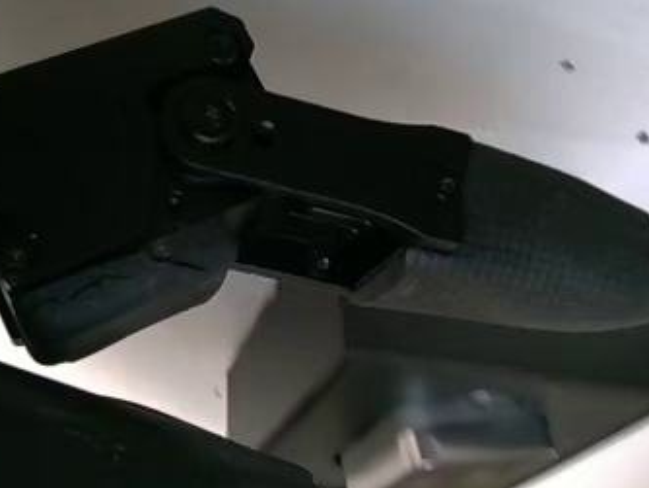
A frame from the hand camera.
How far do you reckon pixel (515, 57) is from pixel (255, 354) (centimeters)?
That's roughly 9.9 cm.
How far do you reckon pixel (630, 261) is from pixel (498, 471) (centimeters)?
That's roughly 9.7 cm.
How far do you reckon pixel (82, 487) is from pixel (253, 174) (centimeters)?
That's roughly 3.5 cm.
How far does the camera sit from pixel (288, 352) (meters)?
Its depth is about 0.176 m.
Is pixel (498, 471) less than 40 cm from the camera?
yes
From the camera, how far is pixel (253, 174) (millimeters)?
About 81 mm from the camera.
